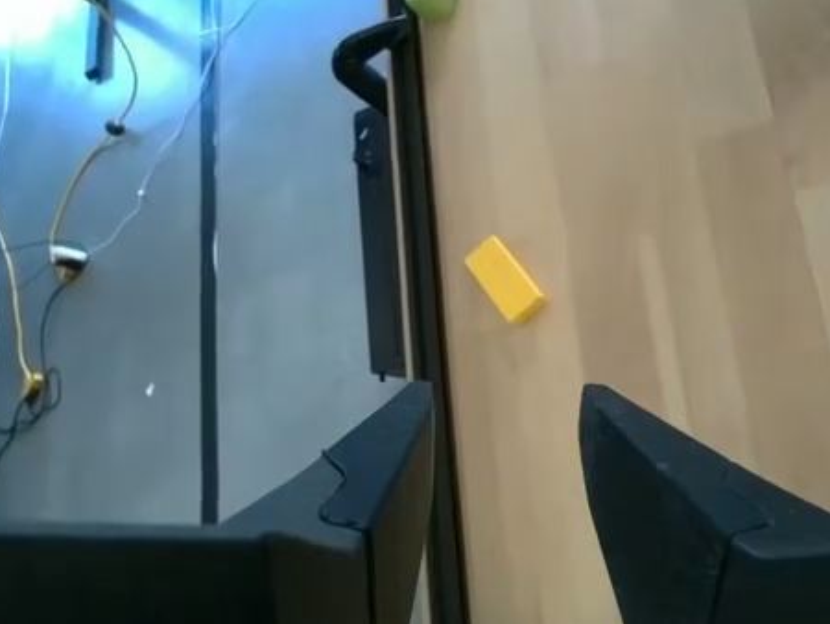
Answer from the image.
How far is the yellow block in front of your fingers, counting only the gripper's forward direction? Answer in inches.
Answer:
approximately 11.8 inches
